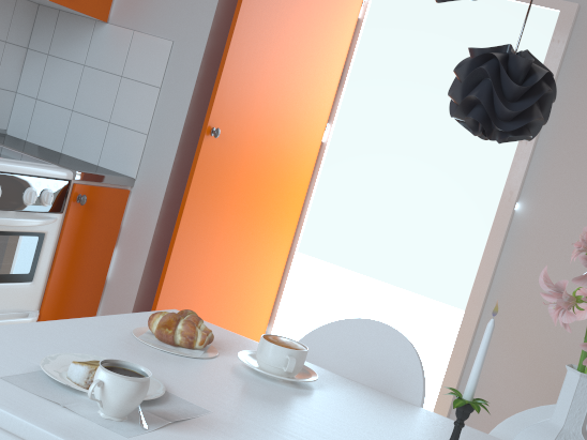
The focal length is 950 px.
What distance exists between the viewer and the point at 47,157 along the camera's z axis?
3.55m

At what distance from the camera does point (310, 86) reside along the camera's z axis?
4127 mm

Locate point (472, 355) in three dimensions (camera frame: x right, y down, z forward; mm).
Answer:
(780, 591, 4075)

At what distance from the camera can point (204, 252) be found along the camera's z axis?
3.82 m

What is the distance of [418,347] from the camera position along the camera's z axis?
1260 cm

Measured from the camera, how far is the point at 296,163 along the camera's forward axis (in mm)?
4220

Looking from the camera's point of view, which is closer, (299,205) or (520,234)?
(520,234)

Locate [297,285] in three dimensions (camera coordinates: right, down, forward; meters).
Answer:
(0.06, 1.02, 14.82)

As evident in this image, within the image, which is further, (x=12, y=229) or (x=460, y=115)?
(x=12, y=229)

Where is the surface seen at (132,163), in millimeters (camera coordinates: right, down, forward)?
(-626, -220, 3743)

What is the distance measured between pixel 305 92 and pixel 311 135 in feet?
0.74

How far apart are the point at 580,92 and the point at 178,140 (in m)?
1.67

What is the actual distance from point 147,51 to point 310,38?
704mm

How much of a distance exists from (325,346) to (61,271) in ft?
5.30

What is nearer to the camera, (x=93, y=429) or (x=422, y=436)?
(x=93, y=429)

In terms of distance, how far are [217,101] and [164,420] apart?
236 centimetres

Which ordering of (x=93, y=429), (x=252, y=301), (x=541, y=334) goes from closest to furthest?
1. (x=93, y=429)
2. (x=541, y=334)
3. (x=252, y=301)

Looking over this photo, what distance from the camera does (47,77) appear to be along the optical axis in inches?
155

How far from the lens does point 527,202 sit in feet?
13.1

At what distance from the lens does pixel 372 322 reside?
2.13 m

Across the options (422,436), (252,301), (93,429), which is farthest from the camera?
(252,301)

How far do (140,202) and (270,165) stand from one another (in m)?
0.61

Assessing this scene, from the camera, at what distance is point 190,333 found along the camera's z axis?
177 centimetres
